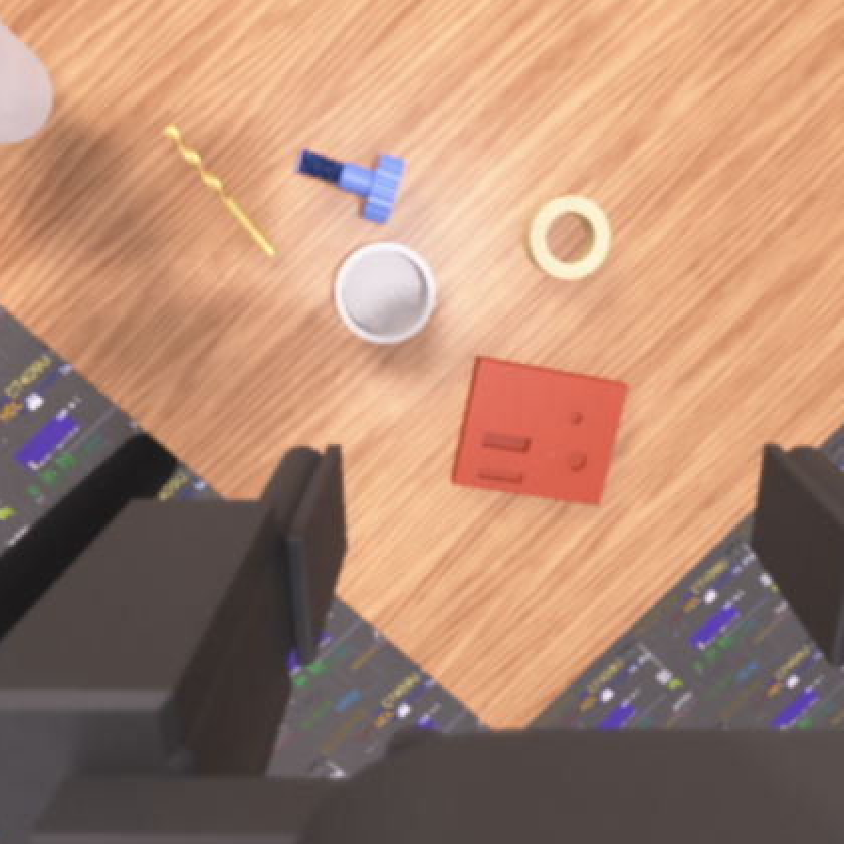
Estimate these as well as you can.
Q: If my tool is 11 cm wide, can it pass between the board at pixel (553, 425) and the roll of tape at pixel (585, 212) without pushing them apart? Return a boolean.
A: false
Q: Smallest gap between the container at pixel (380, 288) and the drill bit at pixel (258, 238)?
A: 4 cm
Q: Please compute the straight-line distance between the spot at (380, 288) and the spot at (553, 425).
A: 14 cm
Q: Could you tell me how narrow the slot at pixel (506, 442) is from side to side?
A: 1 cm
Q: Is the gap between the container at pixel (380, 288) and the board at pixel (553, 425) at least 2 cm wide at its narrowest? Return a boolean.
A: true
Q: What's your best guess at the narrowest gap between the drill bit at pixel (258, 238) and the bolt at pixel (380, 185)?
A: 4 cm
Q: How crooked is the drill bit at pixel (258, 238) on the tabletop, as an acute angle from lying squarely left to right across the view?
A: 52 deg
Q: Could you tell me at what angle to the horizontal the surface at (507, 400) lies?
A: 0 deg
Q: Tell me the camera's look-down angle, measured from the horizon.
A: 74 deg
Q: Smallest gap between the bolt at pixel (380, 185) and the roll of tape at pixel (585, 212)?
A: 8 cm
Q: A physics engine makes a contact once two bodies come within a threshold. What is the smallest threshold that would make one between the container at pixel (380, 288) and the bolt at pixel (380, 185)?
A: 1 cm
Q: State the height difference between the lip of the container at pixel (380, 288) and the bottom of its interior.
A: 3 cm
